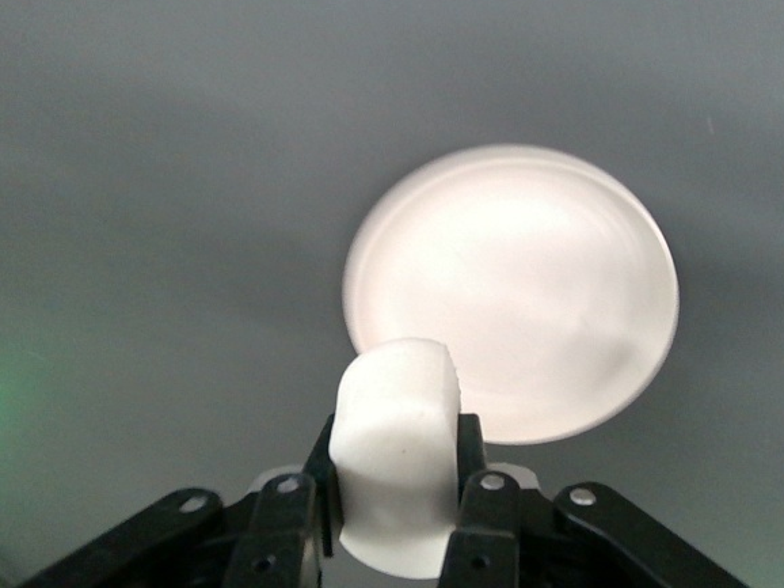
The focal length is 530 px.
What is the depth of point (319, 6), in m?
0.29
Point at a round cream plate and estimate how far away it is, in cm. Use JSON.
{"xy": [529, 289], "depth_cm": 33.9}
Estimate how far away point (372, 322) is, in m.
0.34
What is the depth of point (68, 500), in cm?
46.1
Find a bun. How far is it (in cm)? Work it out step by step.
Position in the image: (395, 432)
Edges: (330, 457), (456, 459)
Apparent size = √((456 − 330)² + (459 − 457)²) = 126 px
Actual size ≈ 3.2 cm
Distance from the camera = focal length × actual size ÷ apparent size = 530 × 3.2 ÷ 126 = 13.5 cm
